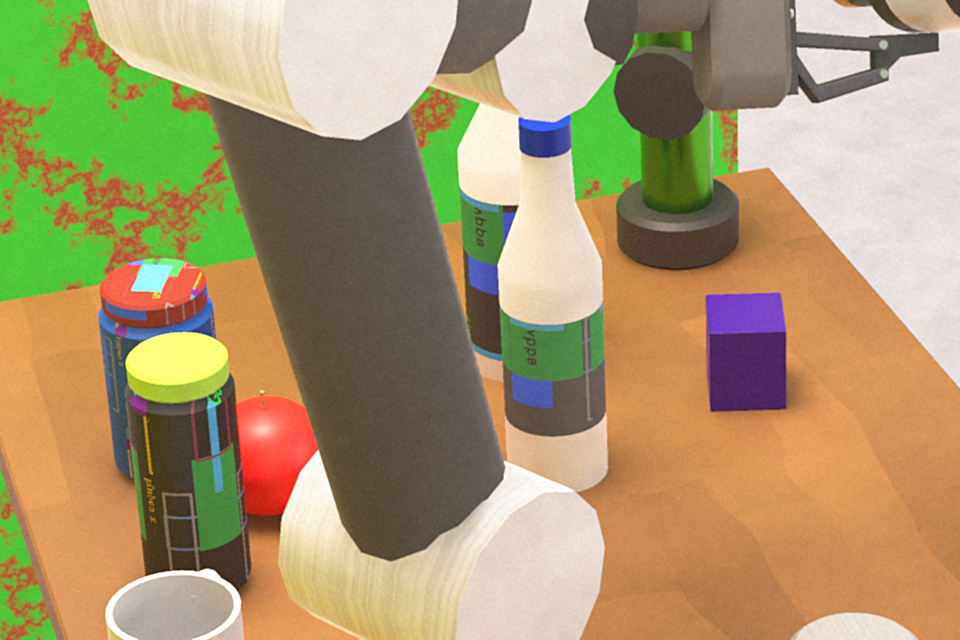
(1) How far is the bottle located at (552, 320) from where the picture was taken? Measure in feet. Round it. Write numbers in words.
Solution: six feet
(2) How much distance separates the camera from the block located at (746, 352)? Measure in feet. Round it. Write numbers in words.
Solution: seven feet
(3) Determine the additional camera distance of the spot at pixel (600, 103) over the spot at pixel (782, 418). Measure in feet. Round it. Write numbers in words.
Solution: one foot
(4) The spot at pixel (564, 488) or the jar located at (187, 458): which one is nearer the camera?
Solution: the spot at pixel (564, 488)
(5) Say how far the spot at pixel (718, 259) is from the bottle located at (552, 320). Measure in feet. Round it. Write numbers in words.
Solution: one foot
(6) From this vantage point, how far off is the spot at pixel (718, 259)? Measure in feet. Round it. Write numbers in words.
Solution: seven feet
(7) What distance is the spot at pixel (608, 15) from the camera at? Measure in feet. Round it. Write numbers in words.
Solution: five feet
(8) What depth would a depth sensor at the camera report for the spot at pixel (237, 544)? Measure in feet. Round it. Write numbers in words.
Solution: six feet
